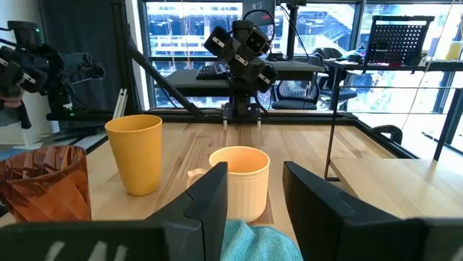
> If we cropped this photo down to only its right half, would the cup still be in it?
no
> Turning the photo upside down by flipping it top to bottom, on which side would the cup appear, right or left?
left
